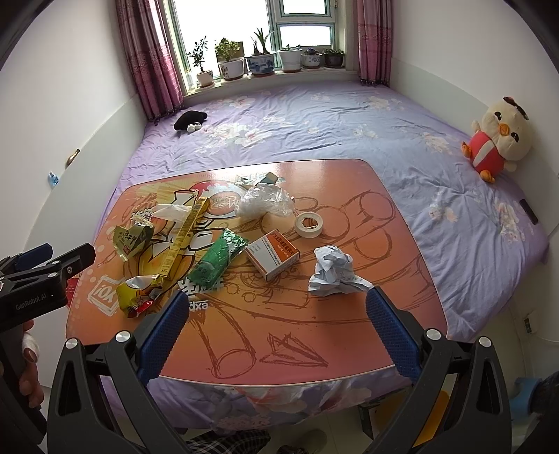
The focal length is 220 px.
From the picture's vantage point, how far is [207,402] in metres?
0.321

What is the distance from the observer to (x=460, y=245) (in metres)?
0.514

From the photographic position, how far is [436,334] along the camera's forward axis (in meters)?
0.060

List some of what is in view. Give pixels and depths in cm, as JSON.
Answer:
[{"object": "orange cartoon-print table", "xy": [349, 196], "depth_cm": 34.3}, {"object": "orange-white carton", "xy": [273, 253], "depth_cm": 25.8}, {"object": "paper ball", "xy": [334, 271], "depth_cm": 20.5}, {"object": "long yellow box", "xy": [183, 236], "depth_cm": 29.0}, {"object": "olive-green wrapper", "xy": [133, 239], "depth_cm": 26.5}, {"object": "green bag", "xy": [218, 260], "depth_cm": 26.3}]

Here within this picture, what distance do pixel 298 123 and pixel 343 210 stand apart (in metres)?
0.952

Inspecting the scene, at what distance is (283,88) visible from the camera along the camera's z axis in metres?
1.444

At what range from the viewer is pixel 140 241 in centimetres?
27.6

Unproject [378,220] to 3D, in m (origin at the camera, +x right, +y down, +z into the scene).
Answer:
(0.151, -0.013, 0.303)

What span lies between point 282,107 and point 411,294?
53.74 inches

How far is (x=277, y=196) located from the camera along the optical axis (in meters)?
0.290

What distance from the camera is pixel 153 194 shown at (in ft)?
1.278

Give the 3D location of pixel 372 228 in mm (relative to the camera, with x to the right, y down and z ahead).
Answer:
(136, -1, 293)

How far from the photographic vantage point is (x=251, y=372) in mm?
183

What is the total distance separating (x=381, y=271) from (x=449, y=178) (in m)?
0.840

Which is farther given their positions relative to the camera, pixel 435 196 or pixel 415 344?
pixel 435 196

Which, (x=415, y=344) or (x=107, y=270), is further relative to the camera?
(x=107, y=270)

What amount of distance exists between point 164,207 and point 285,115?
1088 mm

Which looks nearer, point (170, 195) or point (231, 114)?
point (170, 195)
